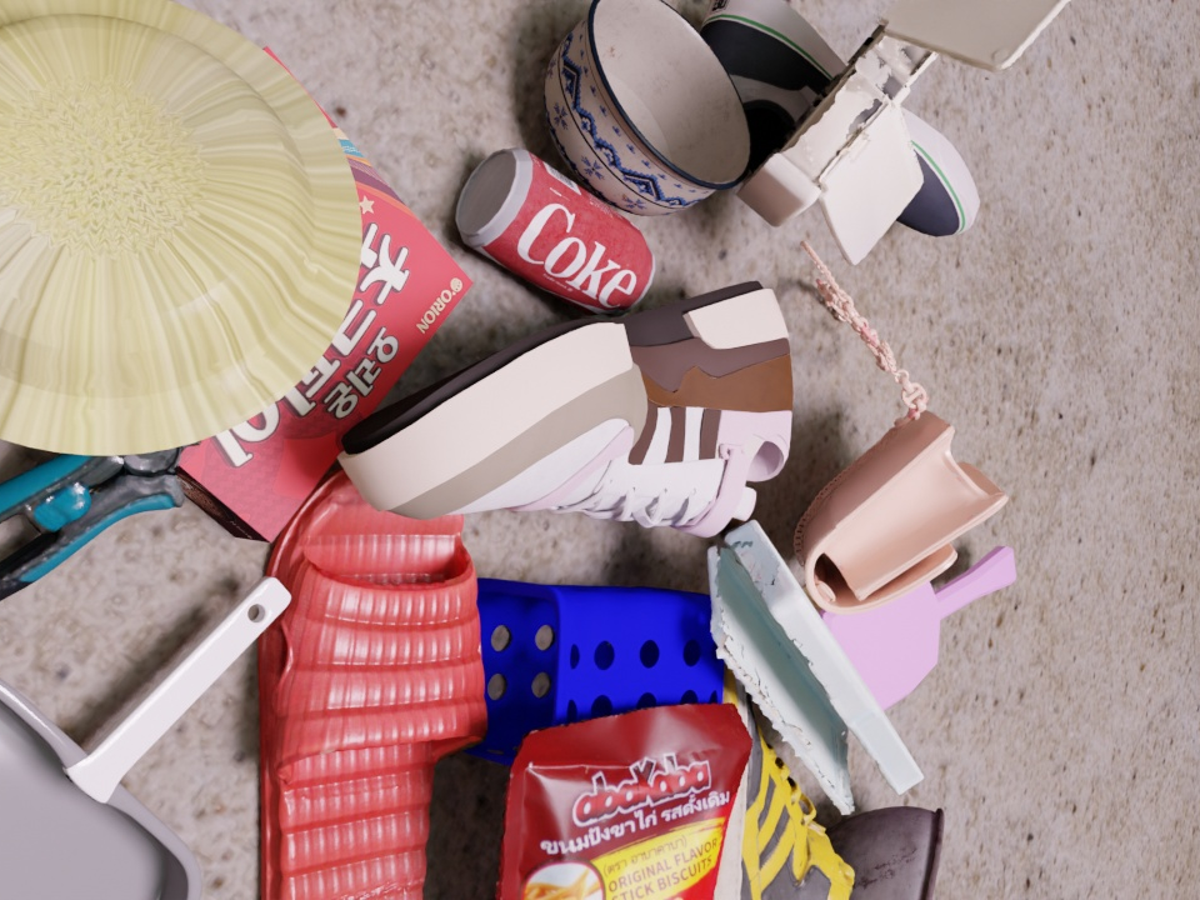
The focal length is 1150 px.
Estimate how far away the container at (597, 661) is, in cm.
57.4
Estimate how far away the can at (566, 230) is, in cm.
57.6
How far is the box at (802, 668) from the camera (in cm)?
61.8
